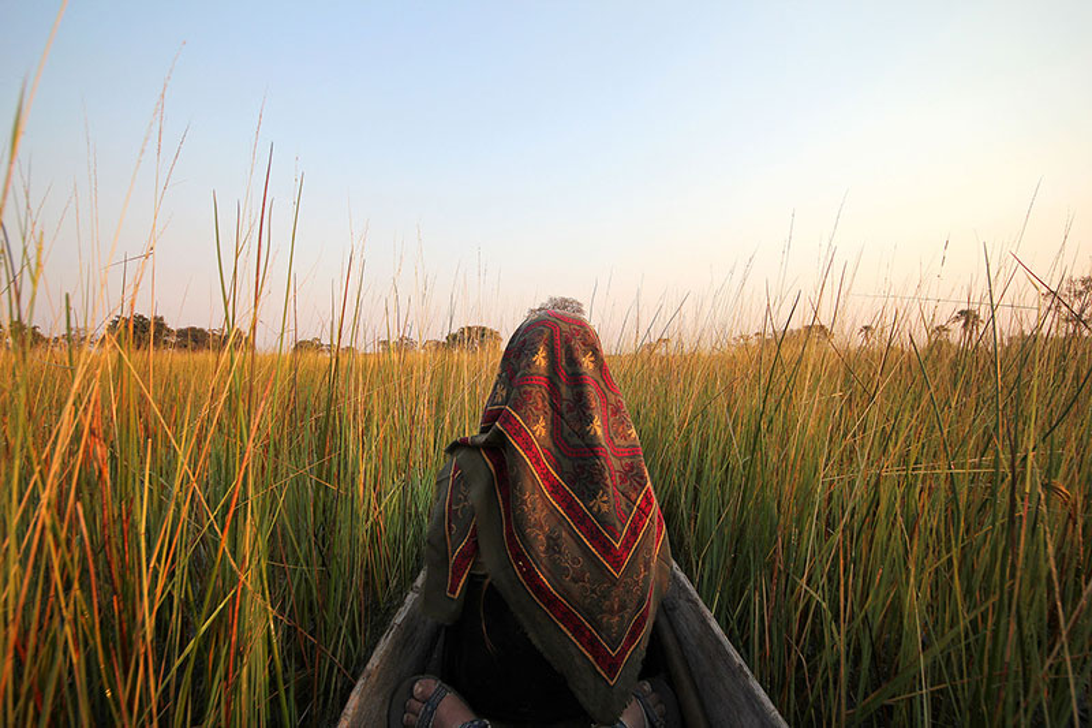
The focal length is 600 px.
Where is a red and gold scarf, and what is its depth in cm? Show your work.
Pixel: (556, 512)
Edges: (527, 320), (593, 717)
Size in pixels = √((593 - 527)² + (717 - 320)²) = 402 px
Actual size ≈ 82.0 cm
Depth = focal length × actual size / size in pixels = 600 × 82.0 / 402 = 122.4 cm
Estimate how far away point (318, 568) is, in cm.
139.4
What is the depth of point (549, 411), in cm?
124.4
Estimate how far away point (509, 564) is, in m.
1.194
